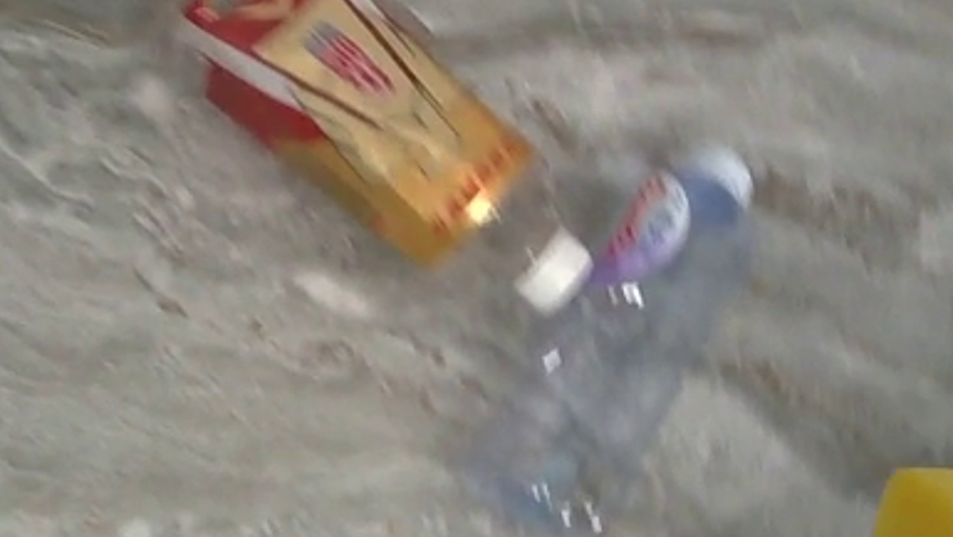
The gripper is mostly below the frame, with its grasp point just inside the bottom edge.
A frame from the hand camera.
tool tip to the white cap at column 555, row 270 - 11 inches
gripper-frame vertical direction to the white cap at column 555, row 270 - down
